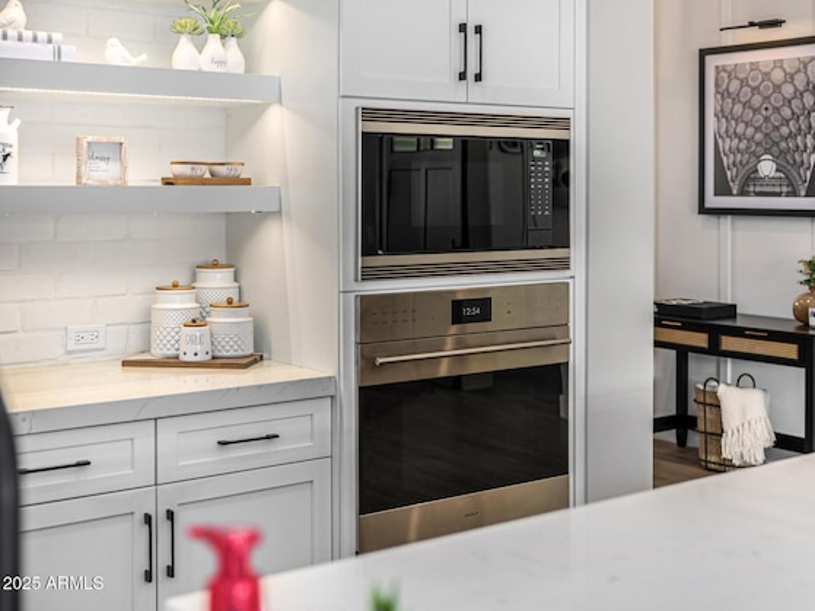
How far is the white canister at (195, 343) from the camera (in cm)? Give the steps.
Edge pixels: (195, 319), (195, 362)
Actual span ≈ 12.7 cm
Span in pixels = 362 - 319 = 43 px
Focal length ≈ 1140 px
Distance from the camera = focal length · actual span / span in pixels = 1140 · 12.7 / 43 = 336.7 cm
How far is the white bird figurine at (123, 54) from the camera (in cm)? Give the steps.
Edge pixels: (106, 41), (145, 62)
Actual span ≈ 12.5 cm
Span in pixels = √((145 - 106)² + (62 - 41)²) = 44 px
Distance from the camera = focal length · actual span / span in pixels = 1140 · 12.5 / 44 = 323.9 cm
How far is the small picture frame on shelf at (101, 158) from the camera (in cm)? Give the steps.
Edge pixels: (76, 161), (127, 161)
Actual span ≈ 14.5 cm
Span in pixels = 127 - 76 = 51 px
Distance from the camera = focal length · actual span / span in pixels = 1140 · 14.5 / 51 = 324.1 cm
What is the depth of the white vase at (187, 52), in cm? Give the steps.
Edge pixels: (185, 33), (185, 70)
Actual span ≈ 10.5 cm
Span in pixels = 70 - 33 = 37 px
Distance from the camera = focal length · actual span / span in pixels = 1140 · 10.5 / 37 = 323.5 cm
